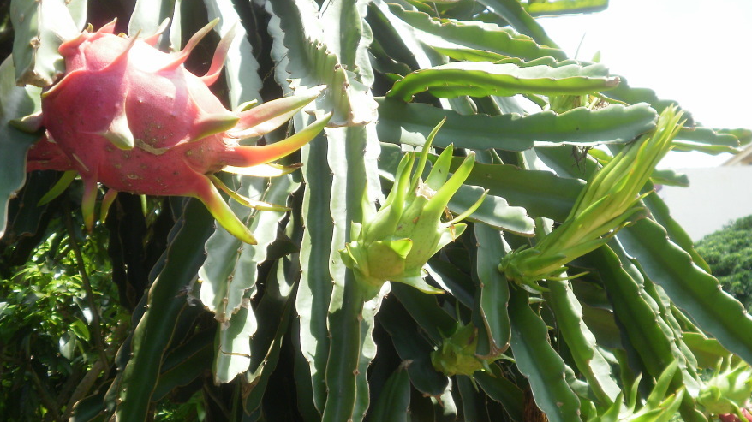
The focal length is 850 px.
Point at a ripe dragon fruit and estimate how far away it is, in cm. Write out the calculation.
Position in the image: (156, 126)
Opposite edges: (43, 99), (295, 150)
Size in pixels = √((295 - 43)² + (150 - 99)²) = 257 px
Actual size ≈ 15.0 cm
Depth = focal length · actual size / size in pixels = 850 · 15.0 / 257 = 49.6 cm
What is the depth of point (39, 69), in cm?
46.9
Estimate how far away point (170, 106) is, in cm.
49.3
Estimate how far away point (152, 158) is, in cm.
49.4
